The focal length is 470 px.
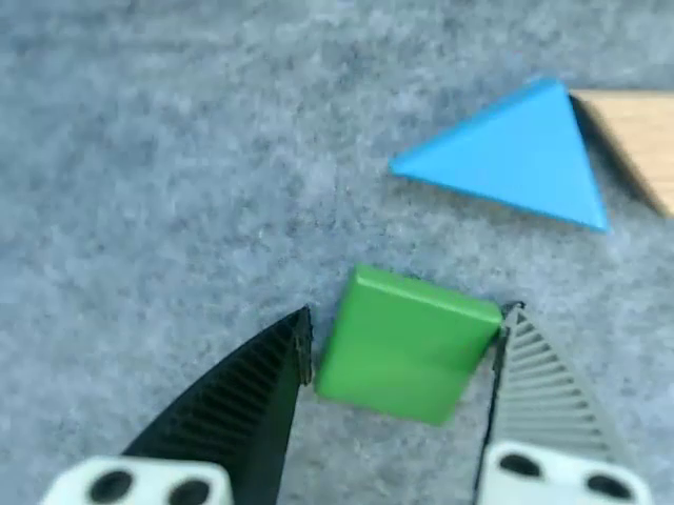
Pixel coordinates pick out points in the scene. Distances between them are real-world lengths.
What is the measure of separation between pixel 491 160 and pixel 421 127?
0.016 metres

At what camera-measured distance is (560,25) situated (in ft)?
0.295

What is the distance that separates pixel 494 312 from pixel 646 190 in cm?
3.9

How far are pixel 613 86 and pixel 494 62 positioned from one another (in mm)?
24

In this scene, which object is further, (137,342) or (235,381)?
(137,342)

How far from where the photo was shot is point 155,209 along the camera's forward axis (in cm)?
10.5

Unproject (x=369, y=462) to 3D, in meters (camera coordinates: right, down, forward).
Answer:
(0.009, 0.059, 0.136)

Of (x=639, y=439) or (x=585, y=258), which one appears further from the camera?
(x=639, y=439)

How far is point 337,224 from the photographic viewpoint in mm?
106

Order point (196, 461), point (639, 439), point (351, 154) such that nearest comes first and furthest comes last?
point (196, 461)
point (351, 154)
point (639, 439)

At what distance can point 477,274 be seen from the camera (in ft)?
0.364

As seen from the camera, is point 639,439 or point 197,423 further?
point 639,439

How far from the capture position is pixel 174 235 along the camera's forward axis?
0.352ft

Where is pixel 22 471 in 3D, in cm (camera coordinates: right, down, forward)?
(-9.2, 6.4, 13.9)

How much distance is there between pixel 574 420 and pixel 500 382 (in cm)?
1.4

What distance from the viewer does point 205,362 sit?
12.2cm

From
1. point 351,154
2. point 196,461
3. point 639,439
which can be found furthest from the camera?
point 639,439

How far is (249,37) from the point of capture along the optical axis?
91 mm

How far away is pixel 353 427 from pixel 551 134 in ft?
0.291

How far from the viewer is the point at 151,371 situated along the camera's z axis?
12.3 centimetres

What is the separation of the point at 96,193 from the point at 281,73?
0.158 feet

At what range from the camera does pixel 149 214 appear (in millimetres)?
106

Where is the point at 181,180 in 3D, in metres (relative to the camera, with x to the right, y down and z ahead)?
(-0.033, -0.016, 0.102)
